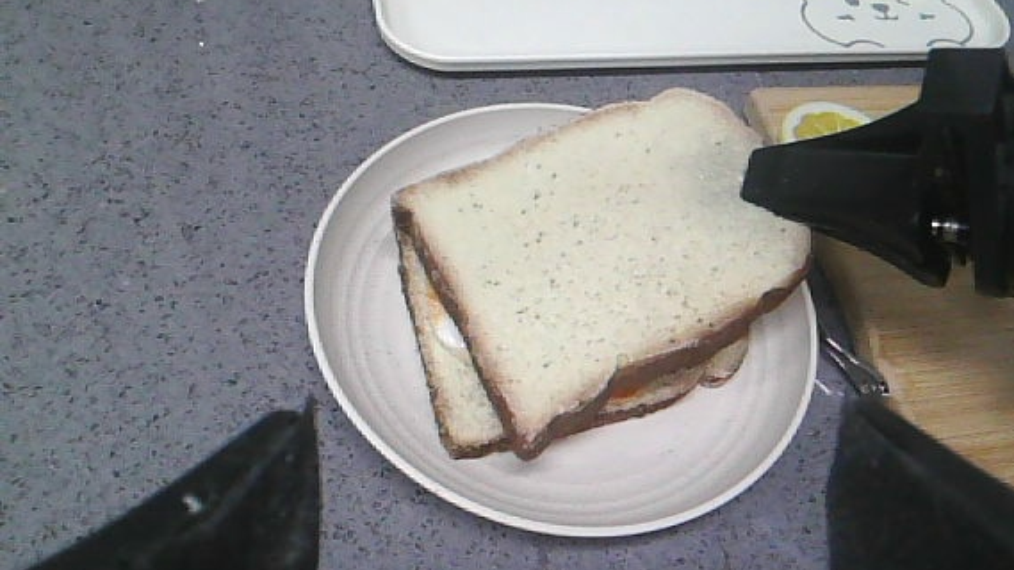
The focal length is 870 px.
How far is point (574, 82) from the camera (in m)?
0.445
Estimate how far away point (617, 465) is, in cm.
31.9
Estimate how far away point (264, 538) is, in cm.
8.8
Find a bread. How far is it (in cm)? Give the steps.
Position in the image: (596, 257)
Opposite edges: (458, 327), (740, 181)
Size in pixels = √((740 - 458)² + (327 - 181)²) = 318 px
Physical size ≈ 12.4 cm
Distance = focal length · physical size / size in pixels = 870 · 12.4 / 318 = 33.9 cm
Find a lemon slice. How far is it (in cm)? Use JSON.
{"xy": [813, 118], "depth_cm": 43.5}
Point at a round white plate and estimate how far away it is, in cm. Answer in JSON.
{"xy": [647, 474], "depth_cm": 31.6}
